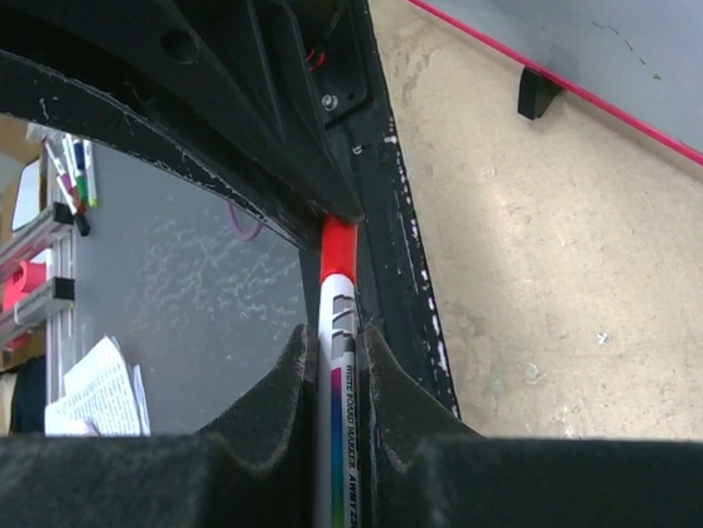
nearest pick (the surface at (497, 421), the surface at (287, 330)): The surface at (497, 421).
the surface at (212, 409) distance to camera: 0.494 m.
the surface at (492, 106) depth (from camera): 0.370 m.
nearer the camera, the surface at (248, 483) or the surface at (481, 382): The surface at (248, 483).
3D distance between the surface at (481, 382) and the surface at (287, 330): 0.172 m.
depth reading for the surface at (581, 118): 0.331 m.
